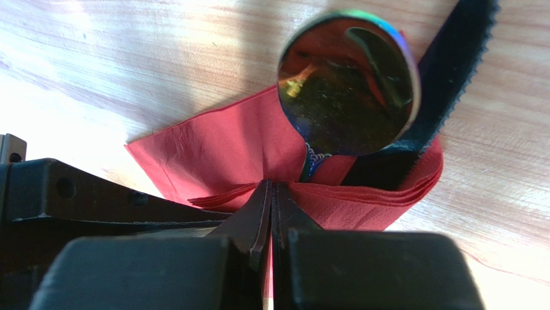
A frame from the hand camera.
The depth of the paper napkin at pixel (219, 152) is 6 inches.
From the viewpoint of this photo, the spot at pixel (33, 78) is 8 inches away.
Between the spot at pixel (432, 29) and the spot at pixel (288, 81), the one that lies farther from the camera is the spot at pixel (288, 81).
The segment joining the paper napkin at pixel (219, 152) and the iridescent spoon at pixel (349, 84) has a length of 3 inches.
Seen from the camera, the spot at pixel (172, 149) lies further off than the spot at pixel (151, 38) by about 2 inches.
